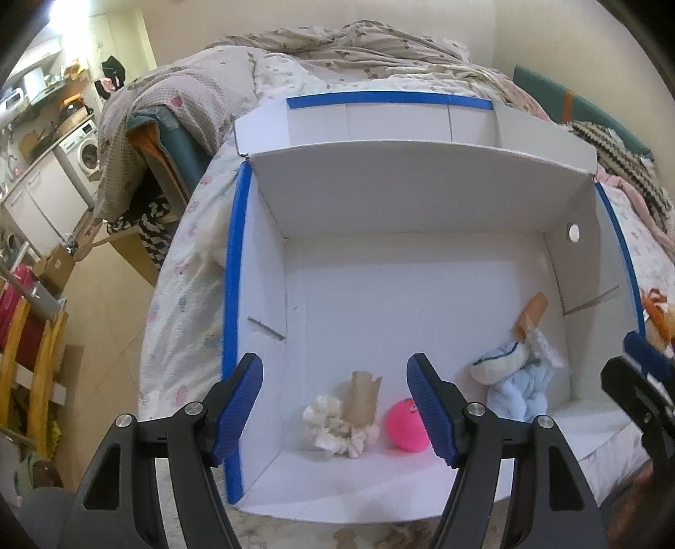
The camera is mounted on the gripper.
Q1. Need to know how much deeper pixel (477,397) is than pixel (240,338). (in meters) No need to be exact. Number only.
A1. 0.07

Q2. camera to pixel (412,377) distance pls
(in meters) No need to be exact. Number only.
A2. 0.10

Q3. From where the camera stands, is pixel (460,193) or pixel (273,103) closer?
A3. pixel (460,193)

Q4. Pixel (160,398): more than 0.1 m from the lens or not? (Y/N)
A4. Y

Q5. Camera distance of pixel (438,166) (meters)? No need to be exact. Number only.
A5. 0.18

